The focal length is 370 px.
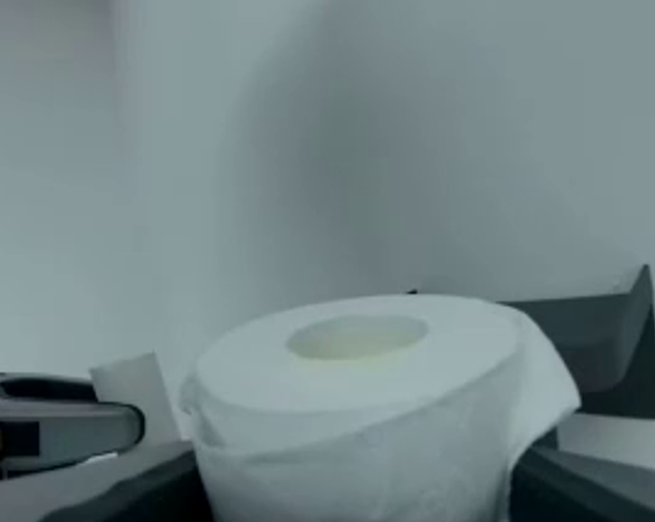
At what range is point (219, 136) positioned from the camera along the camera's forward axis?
0.496m

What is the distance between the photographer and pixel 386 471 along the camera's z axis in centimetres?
6.1

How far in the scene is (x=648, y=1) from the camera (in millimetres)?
124

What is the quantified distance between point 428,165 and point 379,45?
0.105m

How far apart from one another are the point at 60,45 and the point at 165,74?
76.4cm

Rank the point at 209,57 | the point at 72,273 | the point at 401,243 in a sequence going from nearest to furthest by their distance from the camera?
the point at 401,243 < the point at 209,57 < the point at 72,273

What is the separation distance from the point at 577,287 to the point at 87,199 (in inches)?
45.67

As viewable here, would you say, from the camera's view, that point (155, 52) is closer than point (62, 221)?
Yes

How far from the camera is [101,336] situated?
93.5 centimetres

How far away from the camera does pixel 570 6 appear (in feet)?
0.510

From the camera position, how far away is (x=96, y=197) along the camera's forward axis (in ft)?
3.215

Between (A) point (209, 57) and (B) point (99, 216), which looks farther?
(B) point (99, 216)

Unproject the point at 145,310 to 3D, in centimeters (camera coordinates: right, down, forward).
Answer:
(-51.7, 13.8, 99.8)

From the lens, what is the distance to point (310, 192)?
37.7cm

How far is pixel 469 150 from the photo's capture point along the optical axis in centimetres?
23.2

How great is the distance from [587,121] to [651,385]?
0.528 ft

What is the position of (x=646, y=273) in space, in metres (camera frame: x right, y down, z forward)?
(0.171, 0.006, 0.160)

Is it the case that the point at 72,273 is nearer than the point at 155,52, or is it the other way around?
the point at 155,52

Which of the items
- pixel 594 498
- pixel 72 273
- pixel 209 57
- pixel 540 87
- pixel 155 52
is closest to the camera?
pixel 594 498

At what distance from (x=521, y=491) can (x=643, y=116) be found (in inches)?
7.46

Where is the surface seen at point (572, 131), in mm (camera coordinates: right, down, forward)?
(137, -74, 177)

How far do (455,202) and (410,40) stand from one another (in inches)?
4.87

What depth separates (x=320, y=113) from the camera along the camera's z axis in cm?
33.8
